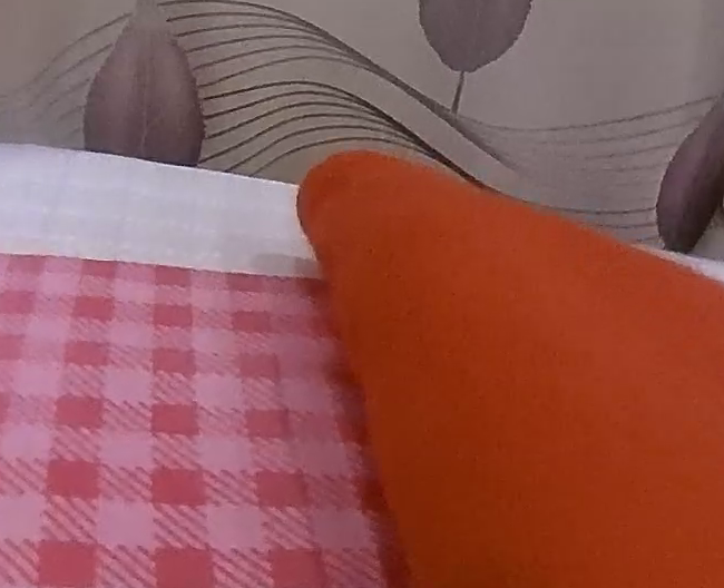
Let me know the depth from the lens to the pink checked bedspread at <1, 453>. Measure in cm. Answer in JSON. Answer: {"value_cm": 18.3}
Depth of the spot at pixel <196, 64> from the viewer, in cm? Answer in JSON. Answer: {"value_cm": 33.7}
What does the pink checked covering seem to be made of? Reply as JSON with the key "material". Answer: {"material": "fabric"}
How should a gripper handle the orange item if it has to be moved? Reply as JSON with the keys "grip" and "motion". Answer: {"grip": "gentle, near the rounded end", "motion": "lift slowly and stop if it resists"}
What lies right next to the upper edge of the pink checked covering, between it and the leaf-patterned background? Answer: A plain white strip
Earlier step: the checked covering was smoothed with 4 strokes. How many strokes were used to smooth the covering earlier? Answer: 4 strokes
